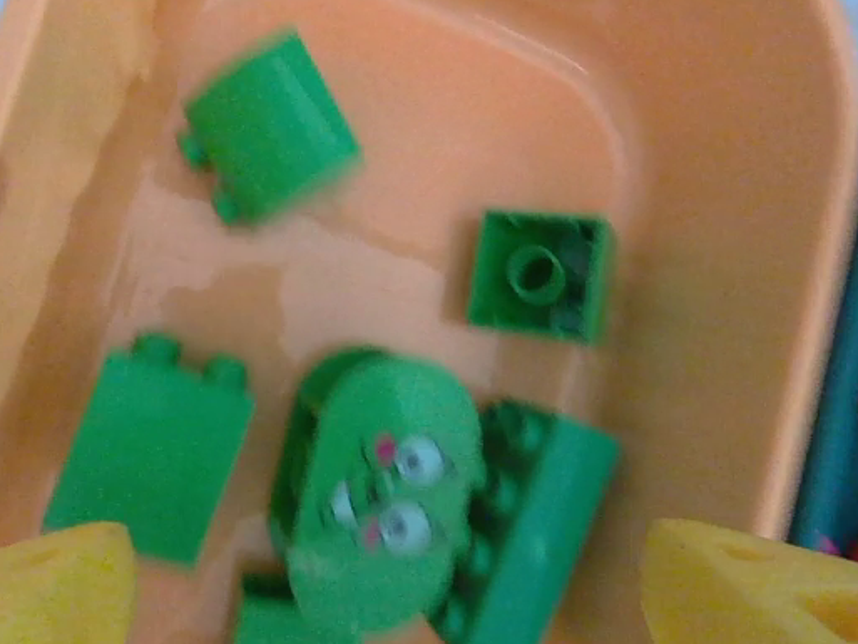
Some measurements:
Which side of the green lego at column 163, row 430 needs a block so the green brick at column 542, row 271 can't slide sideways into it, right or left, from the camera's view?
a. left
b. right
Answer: b
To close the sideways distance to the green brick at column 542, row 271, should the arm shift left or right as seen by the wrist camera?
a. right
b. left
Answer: a
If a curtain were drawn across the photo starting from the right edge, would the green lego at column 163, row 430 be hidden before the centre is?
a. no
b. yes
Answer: a
